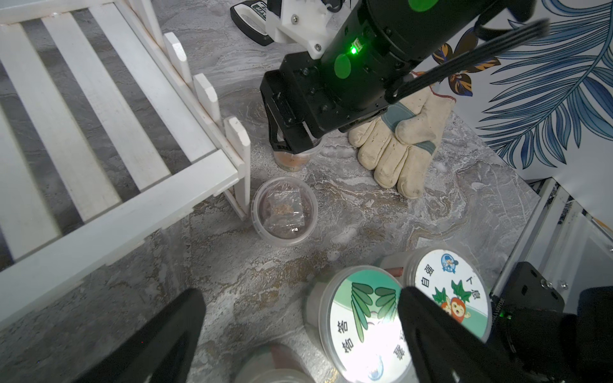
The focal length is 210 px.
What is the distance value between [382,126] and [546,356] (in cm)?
31.9

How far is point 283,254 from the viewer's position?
10.32 inches

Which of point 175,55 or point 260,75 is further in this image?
point 260,75

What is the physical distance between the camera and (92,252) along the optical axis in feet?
0.355

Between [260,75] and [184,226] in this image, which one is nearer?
[184,226]

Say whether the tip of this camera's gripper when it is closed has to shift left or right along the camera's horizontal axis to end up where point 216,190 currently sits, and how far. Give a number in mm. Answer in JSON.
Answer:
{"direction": "left", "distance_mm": 55}

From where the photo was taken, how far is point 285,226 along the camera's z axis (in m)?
0.214

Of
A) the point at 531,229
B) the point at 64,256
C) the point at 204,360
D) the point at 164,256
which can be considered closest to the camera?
the point at 64,256

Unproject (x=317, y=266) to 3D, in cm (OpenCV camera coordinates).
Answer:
(2.0, 10.0, 26.5)

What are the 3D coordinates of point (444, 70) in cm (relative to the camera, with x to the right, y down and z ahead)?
(9.0, -6.4, 13.4)

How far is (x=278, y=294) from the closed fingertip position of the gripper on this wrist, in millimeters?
168

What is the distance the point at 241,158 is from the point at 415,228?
280mm

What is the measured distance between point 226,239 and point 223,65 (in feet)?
0.861

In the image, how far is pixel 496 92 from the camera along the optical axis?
0.428m

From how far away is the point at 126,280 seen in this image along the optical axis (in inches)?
8.69

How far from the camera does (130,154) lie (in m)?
0.138

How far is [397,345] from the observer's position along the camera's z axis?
6.74 inches

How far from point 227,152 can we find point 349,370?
17.2 centimetres

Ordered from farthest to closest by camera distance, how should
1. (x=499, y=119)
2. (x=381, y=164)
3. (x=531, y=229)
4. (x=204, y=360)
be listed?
(x=499, y=119) → (x=531, y=229) → (x=381, y=164) → (x=204, y=360)

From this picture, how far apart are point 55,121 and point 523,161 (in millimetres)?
691

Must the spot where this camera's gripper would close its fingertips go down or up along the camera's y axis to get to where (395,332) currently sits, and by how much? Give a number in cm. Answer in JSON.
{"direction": "down", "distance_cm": 6.6}

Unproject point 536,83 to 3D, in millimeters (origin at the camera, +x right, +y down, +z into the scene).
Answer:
(418, -160, 380)

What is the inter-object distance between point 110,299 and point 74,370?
0.174ft

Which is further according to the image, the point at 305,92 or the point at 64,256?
the point at 305,92

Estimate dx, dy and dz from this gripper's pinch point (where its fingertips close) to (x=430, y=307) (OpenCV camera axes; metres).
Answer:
(0.047, -0.007, -0.017)

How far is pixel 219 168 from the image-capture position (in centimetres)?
13.8

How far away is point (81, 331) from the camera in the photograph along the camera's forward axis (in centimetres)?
20.0
